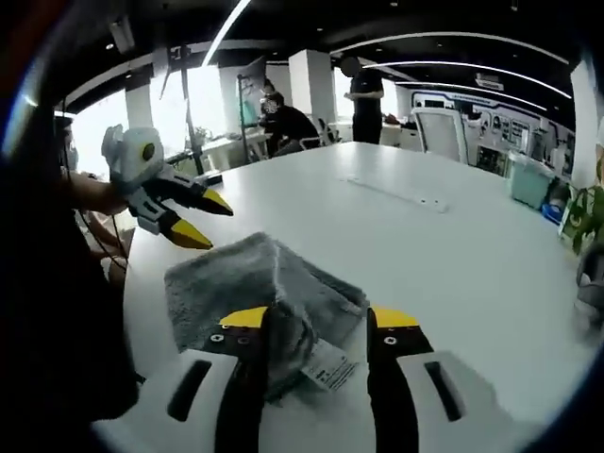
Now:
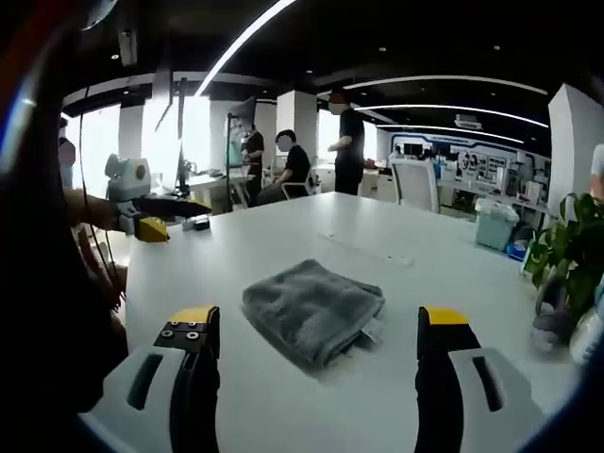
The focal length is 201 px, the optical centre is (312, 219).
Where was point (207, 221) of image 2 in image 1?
[219, 175]
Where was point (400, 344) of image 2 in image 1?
[446, 305]
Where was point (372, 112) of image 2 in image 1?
[389, 69]
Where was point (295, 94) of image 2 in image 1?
[307, 53]
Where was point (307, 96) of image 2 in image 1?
[319, 55]
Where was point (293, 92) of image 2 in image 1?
[304, 51]
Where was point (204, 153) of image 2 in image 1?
[218, 119]
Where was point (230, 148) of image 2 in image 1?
[244, 108]
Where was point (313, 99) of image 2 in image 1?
[327, 57]
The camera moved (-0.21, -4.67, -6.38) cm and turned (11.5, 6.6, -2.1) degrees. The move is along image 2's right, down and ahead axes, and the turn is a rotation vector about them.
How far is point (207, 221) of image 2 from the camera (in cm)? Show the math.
In image 1: (219, 175)
Lens distortion: too large to triangulate
Estimated depth ≈ 66.3 cm
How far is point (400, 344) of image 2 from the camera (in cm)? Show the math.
In image 1: (446, 305)
Lens distortion: too large to triangulate
Estimated depth ≈ 22.8 cm
